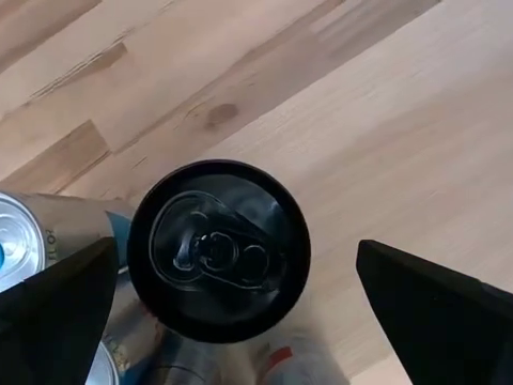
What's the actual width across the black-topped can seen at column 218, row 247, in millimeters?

54 millimeters

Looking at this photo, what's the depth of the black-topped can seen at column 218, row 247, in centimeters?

10.4 centimeters

